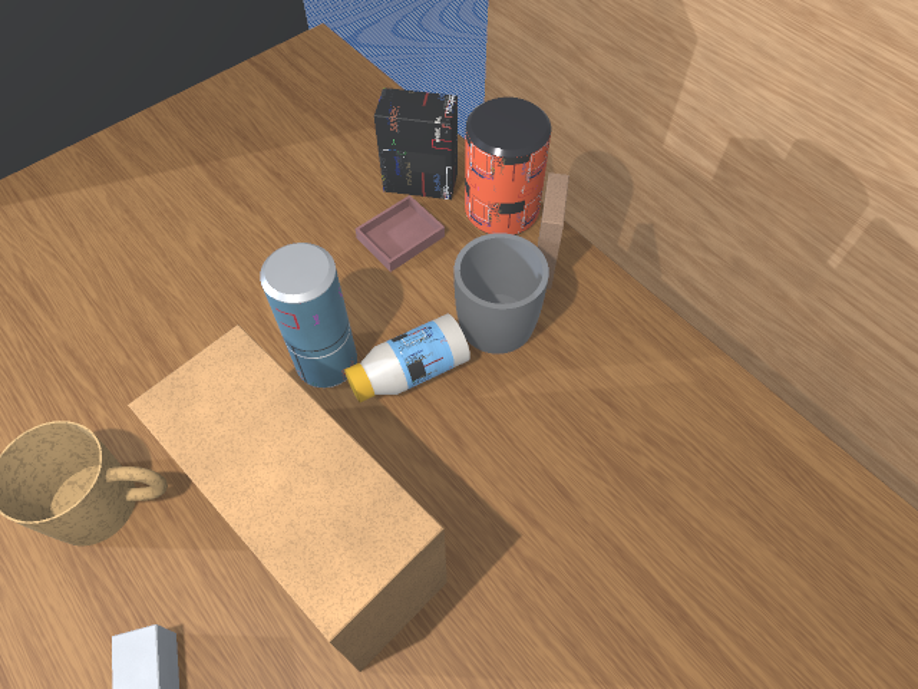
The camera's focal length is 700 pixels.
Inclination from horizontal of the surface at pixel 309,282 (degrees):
1
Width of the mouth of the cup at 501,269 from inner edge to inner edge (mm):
66
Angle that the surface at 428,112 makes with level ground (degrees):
0
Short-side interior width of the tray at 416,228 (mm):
48
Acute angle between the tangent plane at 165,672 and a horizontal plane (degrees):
89
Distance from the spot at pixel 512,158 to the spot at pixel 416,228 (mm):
133
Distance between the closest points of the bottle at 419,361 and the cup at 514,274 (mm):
7
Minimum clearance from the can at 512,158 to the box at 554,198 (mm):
15
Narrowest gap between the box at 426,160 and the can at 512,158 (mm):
15
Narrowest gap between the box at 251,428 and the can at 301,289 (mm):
31
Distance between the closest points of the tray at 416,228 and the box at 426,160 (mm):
12
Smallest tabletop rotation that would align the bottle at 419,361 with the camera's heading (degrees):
61
